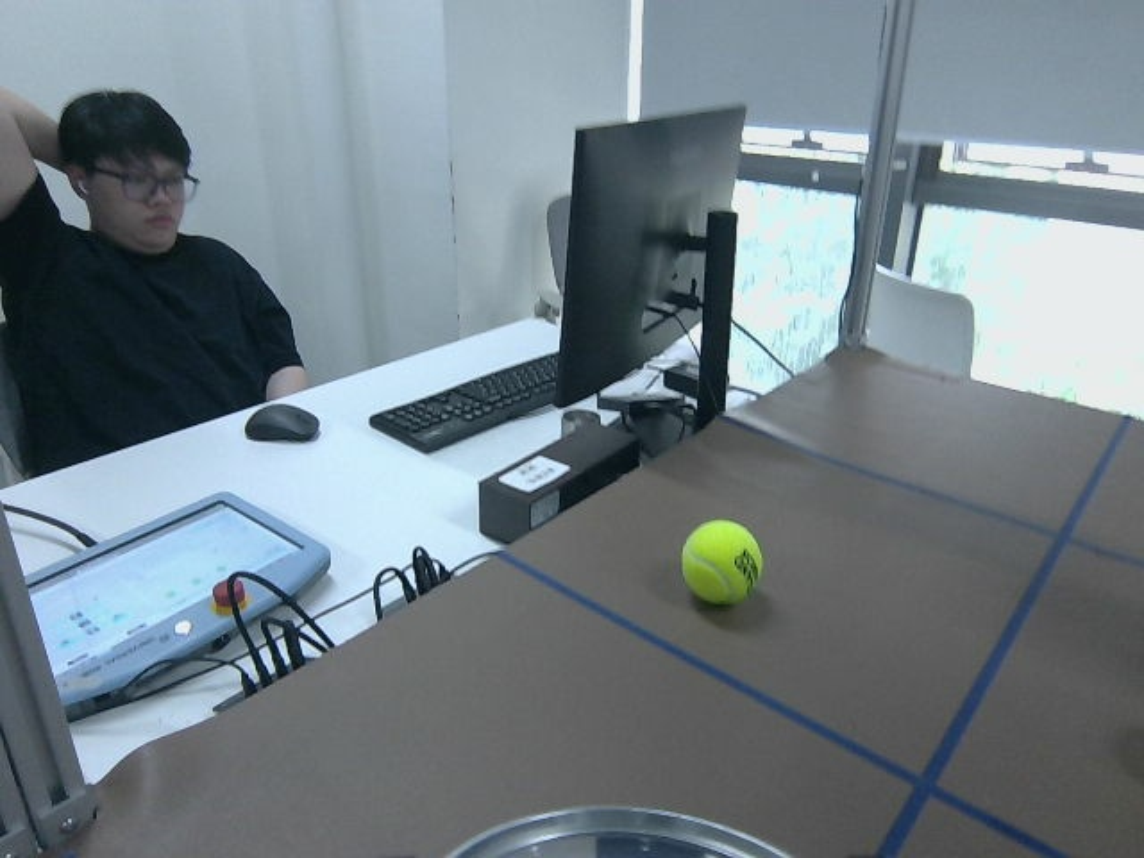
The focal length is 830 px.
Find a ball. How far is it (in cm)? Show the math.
Position in the image: (721, 549)
Endpoints: (722, 521), (722, 603)
Apparent size = 603 − 521 = 82 px
Real size ≈ 6.8 cm
Distance from the camera = focal length × real size ÷ apparent size = 830 × 6.8 ÷ 82 = 68.8 cm
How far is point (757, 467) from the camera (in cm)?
93.9
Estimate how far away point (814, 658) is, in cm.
65.0
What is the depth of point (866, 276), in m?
1.251
